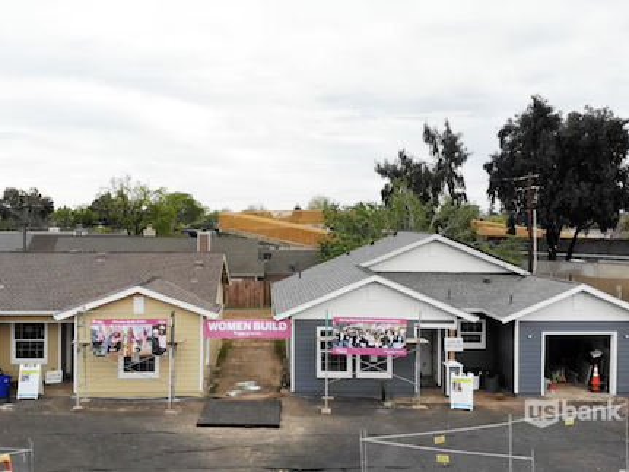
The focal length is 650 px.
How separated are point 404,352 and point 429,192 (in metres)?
38.2

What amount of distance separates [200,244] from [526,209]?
24.0 m

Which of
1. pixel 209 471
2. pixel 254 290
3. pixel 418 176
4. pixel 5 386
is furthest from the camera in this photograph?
pixel 418 176

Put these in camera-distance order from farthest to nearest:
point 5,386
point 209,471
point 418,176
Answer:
point 418,176
point 5,386
point 209,471

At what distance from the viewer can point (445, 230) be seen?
4670 centimetres

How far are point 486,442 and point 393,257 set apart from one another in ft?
34.2

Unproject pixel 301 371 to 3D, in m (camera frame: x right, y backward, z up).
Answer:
(-0.41, -19.98, -4.18)

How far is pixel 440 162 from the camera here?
5665cm

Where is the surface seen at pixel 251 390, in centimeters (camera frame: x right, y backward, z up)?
(-201, -2060, -494)

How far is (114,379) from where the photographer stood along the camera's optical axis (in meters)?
19.4

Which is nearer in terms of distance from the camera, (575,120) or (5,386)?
(5,386)

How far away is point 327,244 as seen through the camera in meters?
45.1

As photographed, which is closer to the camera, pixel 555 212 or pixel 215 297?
pixel 215 297

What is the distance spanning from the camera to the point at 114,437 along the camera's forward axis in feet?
51.1

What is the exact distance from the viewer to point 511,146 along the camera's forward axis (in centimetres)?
4980

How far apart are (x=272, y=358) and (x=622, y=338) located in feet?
40.8

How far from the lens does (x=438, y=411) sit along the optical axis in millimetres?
18676

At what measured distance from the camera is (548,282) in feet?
72.4

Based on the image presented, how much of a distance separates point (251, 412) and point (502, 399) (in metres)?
7.72

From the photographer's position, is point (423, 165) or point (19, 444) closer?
point (19, 444)

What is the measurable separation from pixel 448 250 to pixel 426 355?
16.0 ft

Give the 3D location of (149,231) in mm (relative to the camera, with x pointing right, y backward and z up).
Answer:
(-14965, -58057, 394)

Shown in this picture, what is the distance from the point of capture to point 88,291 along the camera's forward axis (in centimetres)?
2209
